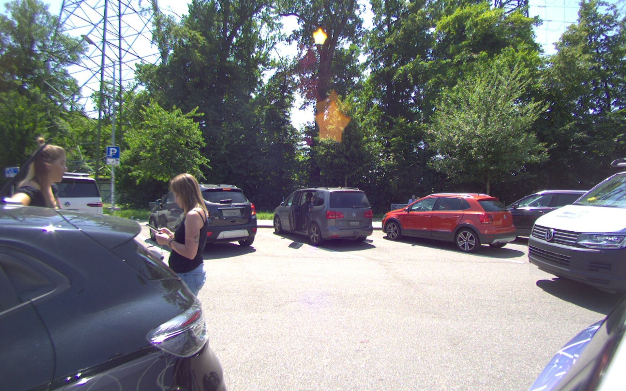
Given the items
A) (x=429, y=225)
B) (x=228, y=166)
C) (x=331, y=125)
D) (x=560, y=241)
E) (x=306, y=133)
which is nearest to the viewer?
(x=560, y=241)

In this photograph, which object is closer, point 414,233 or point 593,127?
point 414,233

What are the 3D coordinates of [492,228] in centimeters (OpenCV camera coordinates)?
(450, 86, 794)

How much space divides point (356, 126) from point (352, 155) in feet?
5.36

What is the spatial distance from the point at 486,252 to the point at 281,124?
70.6ft

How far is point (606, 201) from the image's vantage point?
492cm

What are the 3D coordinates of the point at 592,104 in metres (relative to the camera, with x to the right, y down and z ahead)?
(19.19, -5.69, 21.86)

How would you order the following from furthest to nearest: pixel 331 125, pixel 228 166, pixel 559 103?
pixel 228 166
pixel 559 103
pixel 331 125

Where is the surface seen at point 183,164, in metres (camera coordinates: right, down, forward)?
(-6.83, -1.46, 17.66)

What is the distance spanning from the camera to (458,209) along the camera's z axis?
858 cm

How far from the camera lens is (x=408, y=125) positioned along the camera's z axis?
2495 centimetres

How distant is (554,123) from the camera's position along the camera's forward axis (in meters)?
22.2

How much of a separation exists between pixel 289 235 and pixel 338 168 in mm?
8351

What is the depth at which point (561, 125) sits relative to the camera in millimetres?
20144

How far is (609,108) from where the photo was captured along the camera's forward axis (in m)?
22.3

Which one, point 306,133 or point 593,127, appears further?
point 306,133

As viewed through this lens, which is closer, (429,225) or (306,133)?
(429,225)

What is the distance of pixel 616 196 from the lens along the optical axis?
16.0 feet

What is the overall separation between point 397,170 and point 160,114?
16.7m

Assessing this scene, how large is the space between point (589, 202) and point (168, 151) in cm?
1857

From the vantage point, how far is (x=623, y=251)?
4.12 m

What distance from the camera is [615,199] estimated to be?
16.2 feet

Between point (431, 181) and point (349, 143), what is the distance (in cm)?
879
